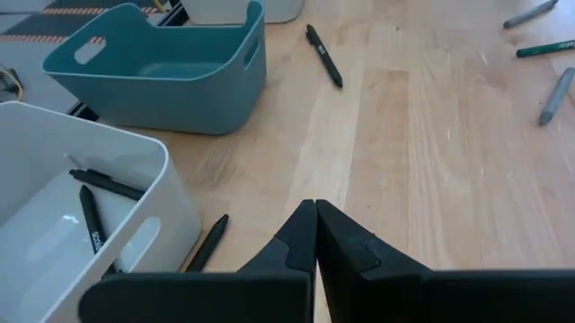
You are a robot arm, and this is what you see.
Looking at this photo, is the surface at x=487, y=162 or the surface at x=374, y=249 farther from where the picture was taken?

The surface at x=487, y=162

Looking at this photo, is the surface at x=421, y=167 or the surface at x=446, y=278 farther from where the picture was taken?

The surface at x=421, y=167

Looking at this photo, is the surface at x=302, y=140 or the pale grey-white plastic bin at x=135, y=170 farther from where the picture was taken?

The surface at x=302, y=140

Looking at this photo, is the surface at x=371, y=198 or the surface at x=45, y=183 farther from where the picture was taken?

The surface at x=45, y=183

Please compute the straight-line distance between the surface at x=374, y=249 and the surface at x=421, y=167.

Roughly 19.5 cm

